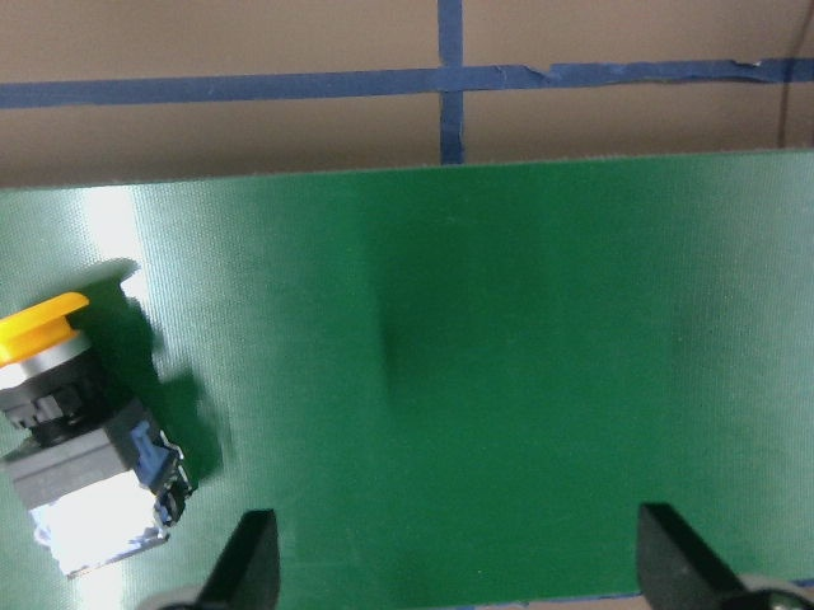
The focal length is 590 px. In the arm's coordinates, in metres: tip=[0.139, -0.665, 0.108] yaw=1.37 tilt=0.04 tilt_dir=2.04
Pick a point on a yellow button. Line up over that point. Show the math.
Yellow button: pixel (34, 329)
Spot straight below the gripper: (441, 463)
Offset right in the picture: about -0.120 m
Offset up in the picture: about 0.052 m
Picture right, in the arm's axes = (cos(yaw), sin(yaw)) = (cos(1.37), sin(1.37)) = (0.199, 0.980)
Picture up, in the arm's axes = (-sin(yaw), cos(yaw)) = (-0.980, 0.199)
Move = offset right * picture right + offset up * picture up = -0.120 * (0.199, 0.980) + 0.052 * (-0.980, 0.199) = (-0.075, -0.107) m
Target = tip + move = (0.139, -0.665) + (-0.075, -0.107) = (0.064, -0.772) m
Length of the move = sqrt((-0.075)^2 + (-0.107)^2) = 0.131 m
Lined up to begin with (within 0.02 m)? 0.131 >= 0.02, so no
